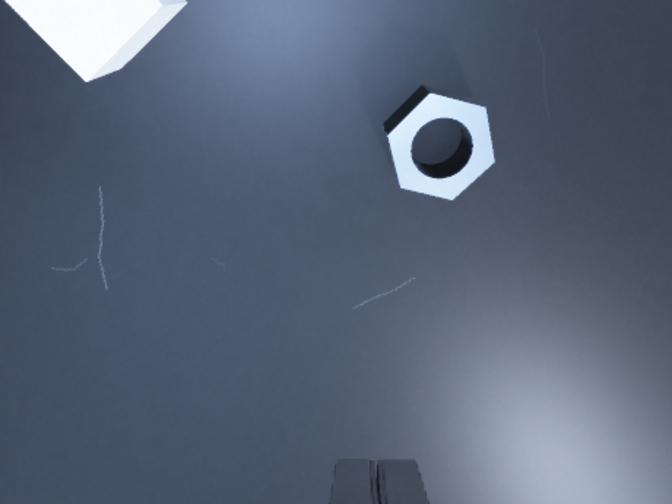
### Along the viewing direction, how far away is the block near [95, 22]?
Roughly 0.181 meters

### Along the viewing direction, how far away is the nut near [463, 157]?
Roughly 0.228 meters

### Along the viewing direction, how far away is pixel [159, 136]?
Roughly 0.235 meters

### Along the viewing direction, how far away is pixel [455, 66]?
Roughly 0.225 meters

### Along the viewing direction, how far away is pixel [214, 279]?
Roughly 0.264 meters

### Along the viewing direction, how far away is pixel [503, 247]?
Roughly 0.260 meters

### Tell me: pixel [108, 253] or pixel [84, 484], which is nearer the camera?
Pixel [108, 253]

